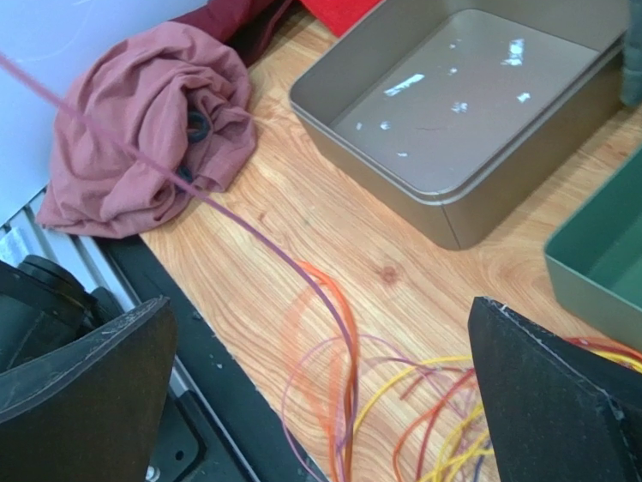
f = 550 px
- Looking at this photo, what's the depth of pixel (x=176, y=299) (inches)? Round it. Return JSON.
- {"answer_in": 18}
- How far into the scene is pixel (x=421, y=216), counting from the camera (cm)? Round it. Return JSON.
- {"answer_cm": 35}
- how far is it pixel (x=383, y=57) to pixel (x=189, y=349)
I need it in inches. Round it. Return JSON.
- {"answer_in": 11}
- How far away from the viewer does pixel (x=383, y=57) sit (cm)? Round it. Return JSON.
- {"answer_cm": 47}
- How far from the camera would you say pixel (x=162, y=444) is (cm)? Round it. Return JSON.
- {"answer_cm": 37}
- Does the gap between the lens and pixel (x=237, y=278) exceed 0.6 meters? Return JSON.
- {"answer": false}
